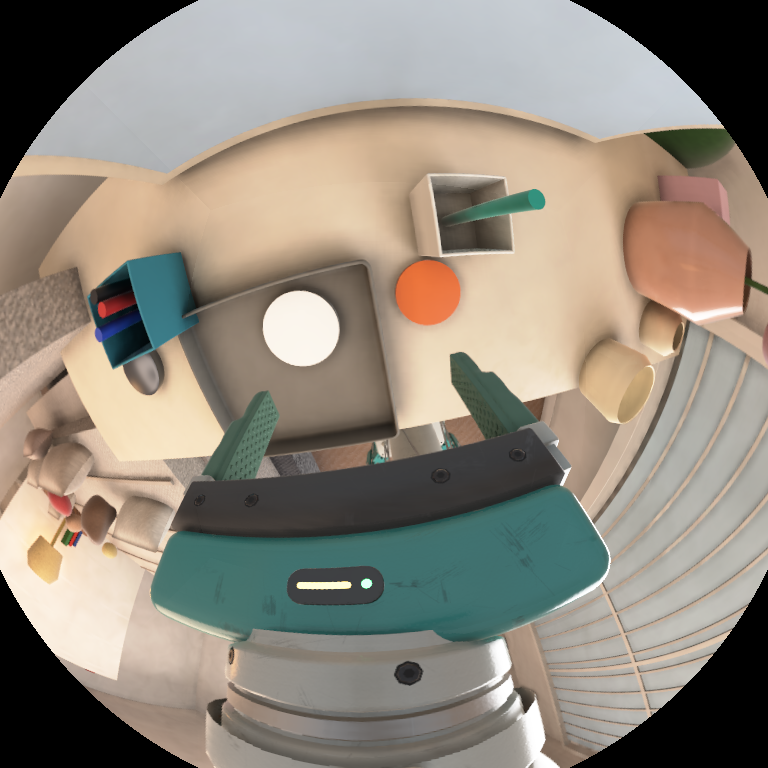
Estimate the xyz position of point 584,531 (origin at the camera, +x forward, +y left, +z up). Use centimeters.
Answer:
(3.4, -4.0, -2.9)

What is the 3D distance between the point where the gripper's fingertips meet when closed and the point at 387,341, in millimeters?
164

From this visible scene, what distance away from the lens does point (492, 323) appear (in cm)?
30.5

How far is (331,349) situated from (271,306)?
84 mm

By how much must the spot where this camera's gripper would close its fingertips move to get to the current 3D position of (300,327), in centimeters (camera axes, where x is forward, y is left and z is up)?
(11.6, 7.7, 6.4)

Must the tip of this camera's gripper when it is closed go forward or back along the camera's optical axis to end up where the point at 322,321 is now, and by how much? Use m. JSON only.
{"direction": "forward", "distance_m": 0.116}

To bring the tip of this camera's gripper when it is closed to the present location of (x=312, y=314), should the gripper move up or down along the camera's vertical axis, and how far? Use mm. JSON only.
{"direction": "up", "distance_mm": 76}

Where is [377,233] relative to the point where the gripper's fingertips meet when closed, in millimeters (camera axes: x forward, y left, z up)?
(92, -8, 163)

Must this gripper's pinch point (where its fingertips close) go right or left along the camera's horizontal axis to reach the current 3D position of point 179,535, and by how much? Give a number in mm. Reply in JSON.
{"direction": "left", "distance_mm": 42}

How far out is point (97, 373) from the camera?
270 millimetres

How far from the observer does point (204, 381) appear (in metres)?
0.28

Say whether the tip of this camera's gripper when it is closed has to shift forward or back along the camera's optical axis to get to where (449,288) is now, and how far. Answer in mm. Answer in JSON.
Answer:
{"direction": "forward", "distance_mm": 120}

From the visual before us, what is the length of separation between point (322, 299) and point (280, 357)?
8.5cm

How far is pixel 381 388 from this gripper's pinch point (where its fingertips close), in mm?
176

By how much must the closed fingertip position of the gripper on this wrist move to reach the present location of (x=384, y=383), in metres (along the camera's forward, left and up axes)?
(0.171, -0.015, 0.002)

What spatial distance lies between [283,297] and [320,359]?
8.3 cm

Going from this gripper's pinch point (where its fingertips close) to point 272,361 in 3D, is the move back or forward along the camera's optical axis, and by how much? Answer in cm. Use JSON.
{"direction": "forward", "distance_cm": 14.4}

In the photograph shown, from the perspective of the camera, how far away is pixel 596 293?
288 millimetres

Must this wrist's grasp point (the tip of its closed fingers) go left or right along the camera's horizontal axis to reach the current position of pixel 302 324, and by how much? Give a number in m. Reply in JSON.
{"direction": "left", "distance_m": 0.074}

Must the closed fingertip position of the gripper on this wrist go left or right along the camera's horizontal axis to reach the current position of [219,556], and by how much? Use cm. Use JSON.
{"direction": "left", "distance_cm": 2.4}
